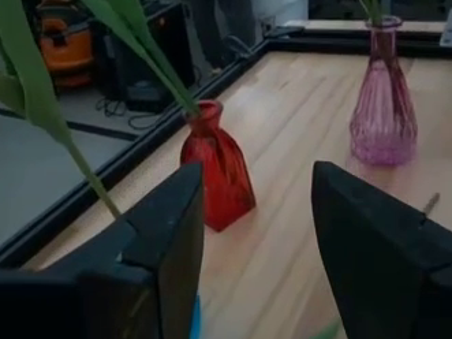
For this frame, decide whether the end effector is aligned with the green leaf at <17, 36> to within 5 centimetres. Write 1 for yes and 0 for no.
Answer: 0
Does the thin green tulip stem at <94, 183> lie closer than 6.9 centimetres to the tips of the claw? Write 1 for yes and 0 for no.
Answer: 0
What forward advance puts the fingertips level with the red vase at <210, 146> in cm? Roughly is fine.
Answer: Estimated 26 centimetres.
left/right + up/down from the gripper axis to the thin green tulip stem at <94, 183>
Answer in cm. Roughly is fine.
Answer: It's 8 centimetres left and 6 centimetres down in the gripper's frame.
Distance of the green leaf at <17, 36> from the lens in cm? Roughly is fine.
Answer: Roughly 16 centimetres.
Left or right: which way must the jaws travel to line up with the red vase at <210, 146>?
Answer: Confirmed: left.
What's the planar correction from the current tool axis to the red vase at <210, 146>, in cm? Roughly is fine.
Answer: Aligning the claw with the red vase at <210, 146> in the tool frame takes 2 centimetres left and 11 centimetres down.
